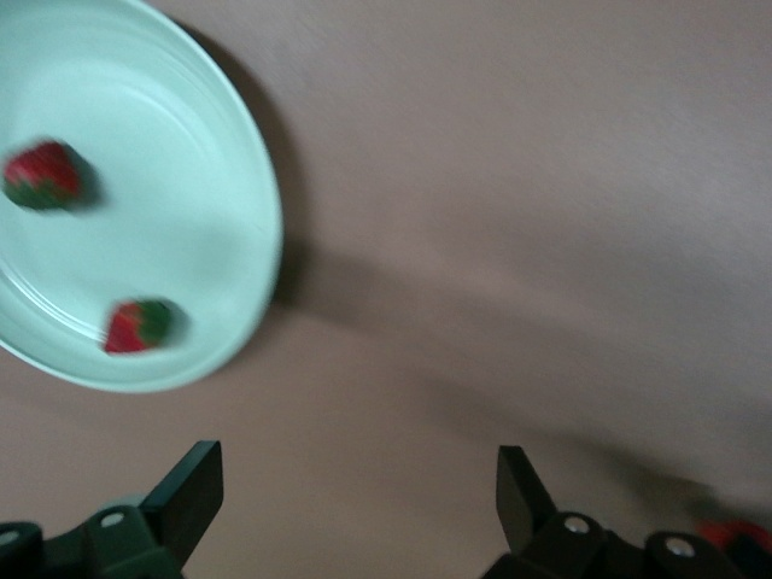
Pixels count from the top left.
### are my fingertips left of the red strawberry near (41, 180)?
No.

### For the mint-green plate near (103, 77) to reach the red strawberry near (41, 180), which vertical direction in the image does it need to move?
Down.

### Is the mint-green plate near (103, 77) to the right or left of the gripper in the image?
Left.

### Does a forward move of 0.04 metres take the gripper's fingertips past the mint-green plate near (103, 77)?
No.

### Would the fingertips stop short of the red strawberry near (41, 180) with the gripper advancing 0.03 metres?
Yes.

